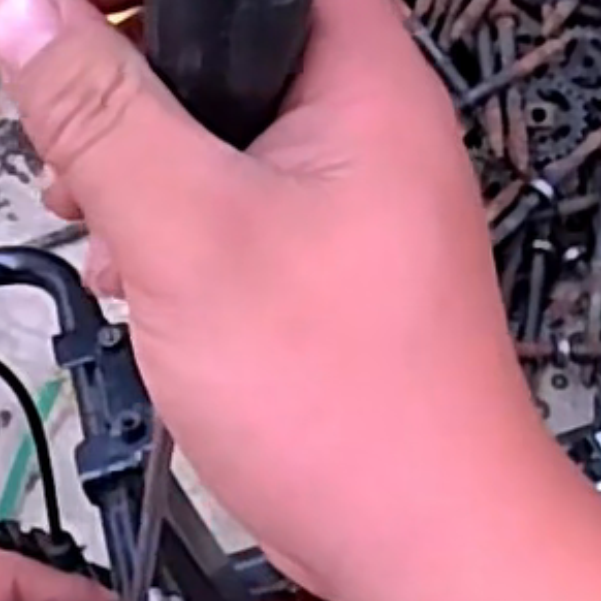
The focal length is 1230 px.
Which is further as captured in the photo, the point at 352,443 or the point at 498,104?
the point at 498,104

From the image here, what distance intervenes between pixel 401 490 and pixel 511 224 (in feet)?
3.666

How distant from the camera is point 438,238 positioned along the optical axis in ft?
0.667

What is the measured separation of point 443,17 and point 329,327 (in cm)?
124.5

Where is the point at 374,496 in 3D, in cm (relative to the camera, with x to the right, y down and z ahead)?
(1.2, 3.1, 20.1)

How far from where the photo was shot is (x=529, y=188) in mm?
1290

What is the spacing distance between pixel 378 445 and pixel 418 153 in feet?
0.161

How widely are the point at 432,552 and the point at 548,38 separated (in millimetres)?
1193

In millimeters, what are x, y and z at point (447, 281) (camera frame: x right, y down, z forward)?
(24, -3, 203)

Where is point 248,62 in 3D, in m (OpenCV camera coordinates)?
(-0.009, -0.039, 0.201)

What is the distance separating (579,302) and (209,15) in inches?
44.72

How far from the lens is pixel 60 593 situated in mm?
428

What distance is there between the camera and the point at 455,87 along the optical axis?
135.9 cm

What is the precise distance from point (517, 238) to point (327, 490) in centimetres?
113.9

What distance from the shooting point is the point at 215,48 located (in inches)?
7.87

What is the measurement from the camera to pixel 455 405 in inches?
7.88

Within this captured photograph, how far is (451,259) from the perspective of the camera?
205 mm

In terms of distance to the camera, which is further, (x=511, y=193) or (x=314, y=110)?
(x=511, y=193)

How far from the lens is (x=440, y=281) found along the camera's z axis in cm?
20.3

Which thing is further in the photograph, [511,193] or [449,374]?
[511,193]

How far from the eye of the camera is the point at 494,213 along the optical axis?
1298 mm
